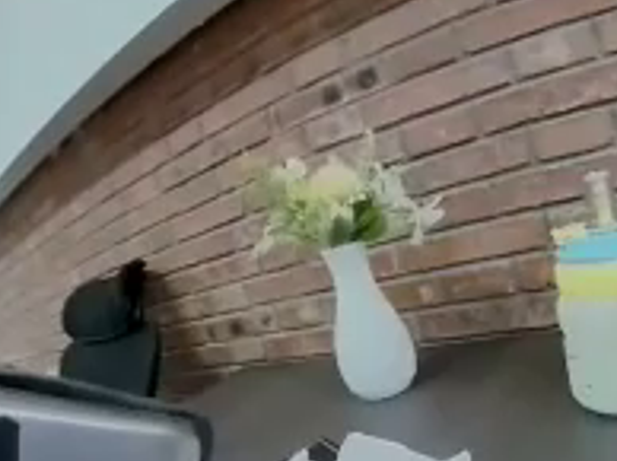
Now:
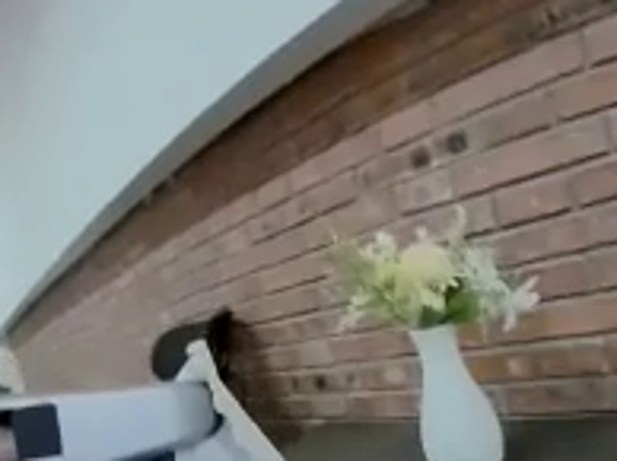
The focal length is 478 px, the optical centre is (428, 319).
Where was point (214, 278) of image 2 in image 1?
[125, 230]
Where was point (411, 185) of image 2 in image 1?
[322, 122]
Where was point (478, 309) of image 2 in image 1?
[387, 223]
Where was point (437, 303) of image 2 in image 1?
[346, 215]
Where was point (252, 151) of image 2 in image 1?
[164, 95]
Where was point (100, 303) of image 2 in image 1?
[7, 270]
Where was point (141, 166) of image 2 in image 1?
[49, 116]
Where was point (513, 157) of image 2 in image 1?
[421, 90]
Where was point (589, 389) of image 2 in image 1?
[498, 311]
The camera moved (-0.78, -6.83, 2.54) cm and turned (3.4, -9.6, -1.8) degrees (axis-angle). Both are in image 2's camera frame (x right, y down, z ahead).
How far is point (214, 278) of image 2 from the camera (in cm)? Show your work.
In image 1: (125, 230)
Lens distortion: too large to triangulate
Estimated depth: about 114.8 cm
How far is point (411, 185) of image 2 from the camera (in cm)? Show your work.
In image 1: (322, 122)
Lens distortion: too large to triangulate
Estimated depth: about 77.3 cm
